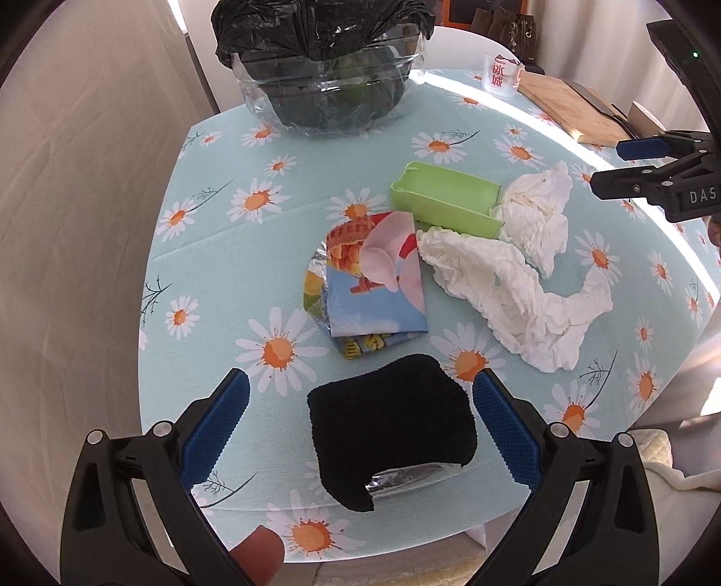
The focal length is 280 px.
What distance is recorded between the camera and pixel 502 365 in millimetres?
169

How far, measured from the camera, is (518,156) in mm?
259

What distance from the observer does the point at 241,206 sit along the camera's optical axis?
25.2 cm

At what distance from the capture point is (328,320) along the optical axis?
0.533ft

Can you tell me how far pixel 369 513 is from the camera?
13.6cm

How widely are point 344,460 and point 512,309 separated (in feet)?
0.43

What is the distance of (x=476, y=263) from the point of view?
161 mm

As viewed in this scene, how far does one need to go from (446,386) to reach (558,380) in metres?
0.11

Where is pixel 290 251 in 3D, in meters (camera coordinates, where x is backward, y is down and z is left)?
(-0.222, -0.035, 0.057)

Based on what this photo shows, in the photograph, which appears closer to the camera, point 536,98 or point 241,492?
point 241,492

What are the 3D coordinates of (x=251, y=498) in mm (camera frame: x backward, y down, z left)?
(-143, 142, 75)

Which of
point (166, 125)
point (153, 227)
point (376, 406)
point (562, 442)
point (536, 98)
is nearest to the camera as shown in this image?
point (562, 442)

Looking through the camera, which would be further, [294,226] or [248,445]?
[294,226]

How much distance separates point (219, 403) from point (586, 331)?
0.824 feet

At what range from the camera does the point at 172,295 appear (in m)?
0.22

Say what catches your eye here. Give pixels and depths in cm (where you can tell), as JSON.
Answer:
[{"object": "colourful snack wrapper", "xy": [374, 280], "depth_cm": 18.0}, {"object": "black cloth", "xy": [392, 424], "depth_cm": 11.6}, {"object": "green plastic tray", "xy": [444, 199]}]

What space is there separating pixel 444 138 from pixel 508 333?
0.761ft

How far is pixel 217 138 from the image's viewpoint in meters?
0.33
